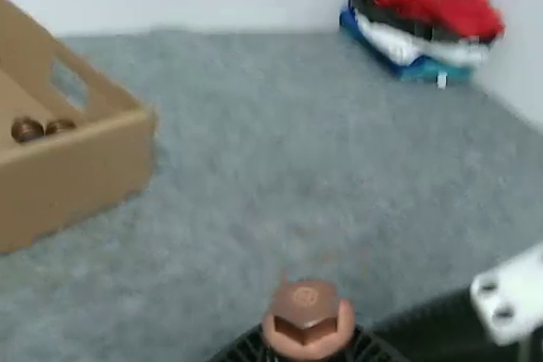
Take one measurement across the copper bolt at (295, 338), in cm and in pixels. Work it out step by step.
Real size ≈ 1.8 cm
Edge pixels: (263, 327), (336, 353)
Size in pixels = sqrt((336 - 263)^2 + (353 - 327)^2) = 77 px
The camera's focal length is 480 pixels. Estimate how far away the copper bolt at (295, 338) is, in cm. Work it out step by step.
Depth = focal length * real size / size in pixels = 480 * 1.8 / 77 = 11.2 cm
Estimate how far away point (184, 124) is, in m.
0.292
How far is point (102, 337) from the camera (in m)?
0.214
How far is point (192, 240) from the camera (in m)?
0.257
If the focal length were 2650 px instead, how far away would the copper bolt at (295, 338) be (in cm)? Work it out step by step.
Depth = focal length * real size / size in pixels = 2650 * 1.8 / 77 = 61.9 cm
